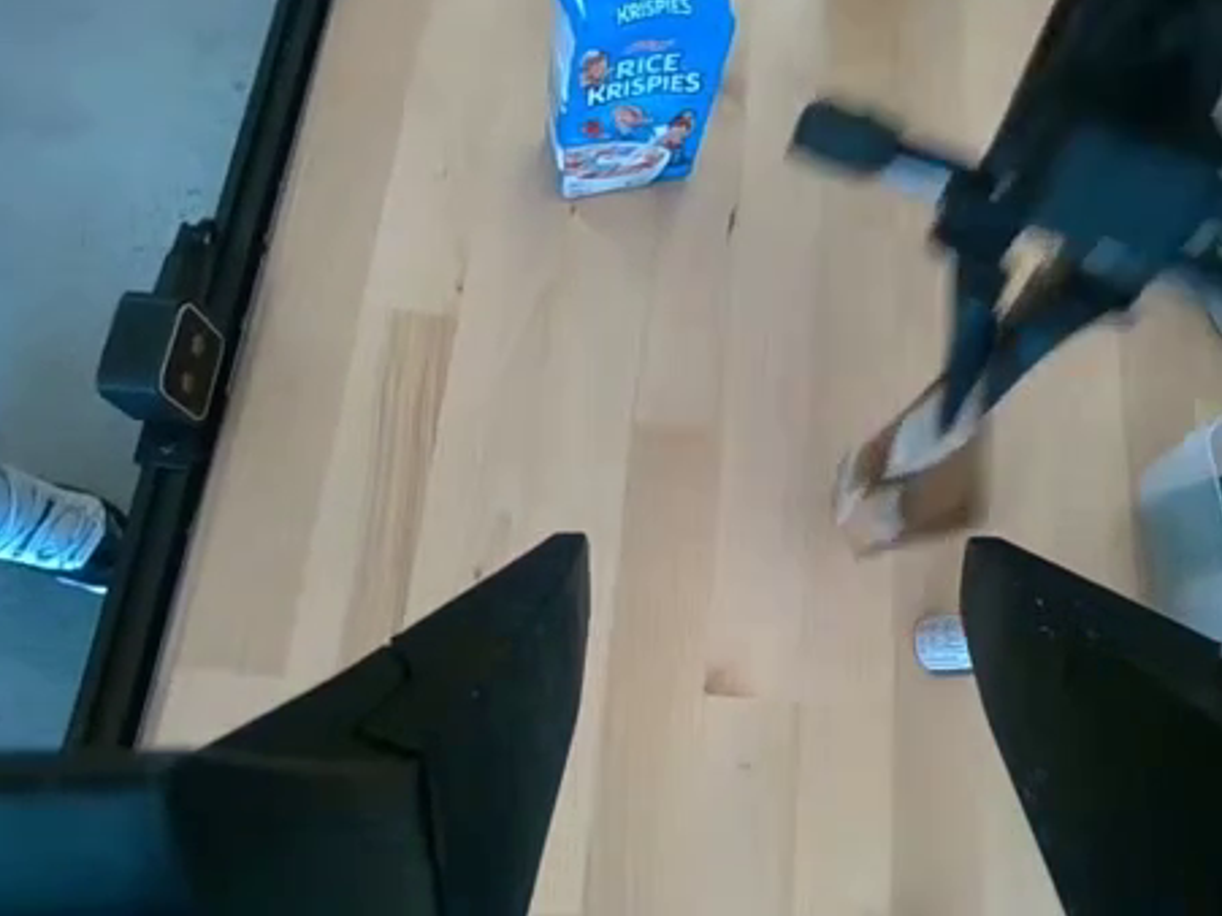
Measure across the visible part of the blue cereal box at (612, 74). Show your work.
True span ~ 7.9 cm
Opposite edges: (551, 74), (719, 74)
Span in pixels = 719 - 551 = 168 px
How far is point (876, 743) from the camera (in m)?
0.42
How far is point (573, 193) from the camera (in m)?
0.47
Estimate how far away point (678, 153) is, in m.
0.47
